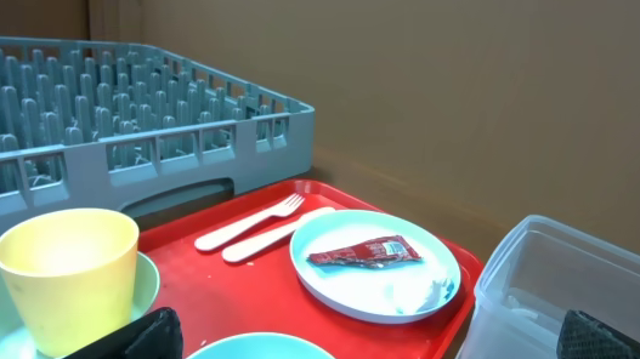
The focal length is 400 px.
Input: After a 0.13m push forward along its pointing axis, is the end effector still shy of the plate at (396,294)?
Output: yes
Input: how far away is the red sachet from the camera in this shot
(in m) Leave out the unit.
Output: 0.441
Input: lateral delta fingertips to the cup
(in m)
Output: left by 0.214
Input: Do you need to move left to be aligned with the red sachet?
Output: no
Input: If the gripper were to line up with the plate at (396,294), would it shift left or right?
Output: right
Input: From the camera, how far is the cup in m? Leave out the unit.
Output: 0.272
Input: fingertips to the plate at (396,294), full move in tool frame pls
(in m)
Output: right by 0.024, then down by 0.192, then forward by 0.241
